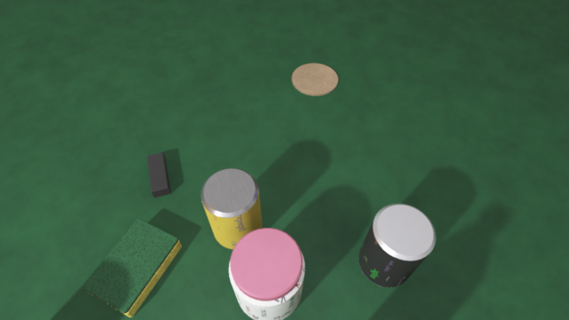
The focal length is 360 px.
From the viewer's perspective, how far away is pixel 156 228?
51.5 centimetres

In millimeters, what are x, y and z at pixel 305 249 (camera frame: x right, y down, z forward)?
(30, 131, 526)

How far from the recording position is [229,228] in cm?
46.3

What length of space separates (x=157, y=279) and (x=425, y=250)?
35.1cm

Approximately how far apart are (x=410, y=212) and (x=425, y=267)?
123 millimetres

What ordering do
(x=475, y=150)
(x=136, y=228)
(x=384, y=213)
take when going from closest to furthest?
1. (x=384, y=213)
2. (x=136, y=228)
3. (x=475, y=150)

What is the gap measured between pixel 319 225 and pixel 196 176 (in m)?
0.220

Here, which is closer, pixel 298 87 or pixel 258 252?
pixel 258 252

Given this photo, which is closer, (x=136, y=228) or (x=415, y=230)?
(x=415, y=230)

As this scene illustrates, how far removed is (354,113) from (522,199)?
0.313 meters

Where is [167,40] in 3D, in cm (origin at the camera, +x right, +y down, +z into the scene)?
(-26.6, -27.4, 81.9)

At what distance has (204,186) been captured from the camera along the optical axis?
1.508 feet

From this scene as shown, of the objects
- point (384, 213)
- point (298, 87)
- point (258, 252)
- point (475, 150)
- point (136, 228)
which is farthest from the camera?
point (298, 87)

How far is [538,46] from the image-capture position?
2.664 feet

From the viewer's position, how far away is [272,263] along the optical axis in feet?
1.324

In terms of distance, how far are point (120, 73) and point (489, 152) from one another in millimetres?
734

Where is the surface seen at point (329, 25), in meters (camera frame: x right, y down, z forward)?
(0.108, -0.322, 0.857)

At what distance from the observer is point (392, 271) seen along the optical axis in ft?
1.447

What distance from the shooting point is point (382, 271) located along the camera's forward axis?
0.453 meters

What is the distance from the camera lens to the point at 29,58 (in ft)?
2.561

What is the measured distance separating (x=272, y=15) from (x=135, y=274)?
0.669 m

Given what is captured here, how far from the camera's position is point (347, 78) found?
2.446 ft
